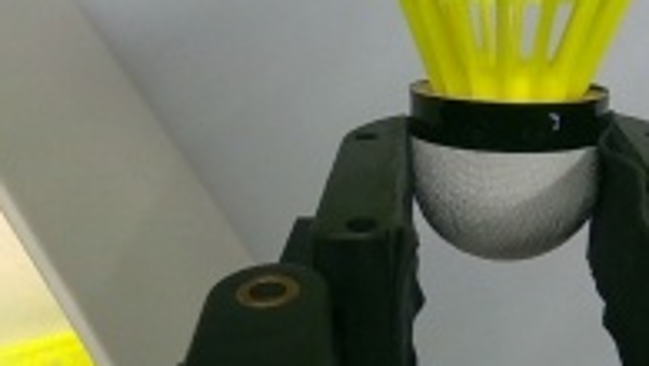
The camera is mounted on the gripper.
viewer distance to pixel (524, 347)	9.1 inches
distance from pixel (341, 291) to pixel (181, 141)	7.2 inches
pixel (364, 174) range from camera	3.7 inches
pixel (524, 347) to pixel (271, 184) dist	4.0 inches
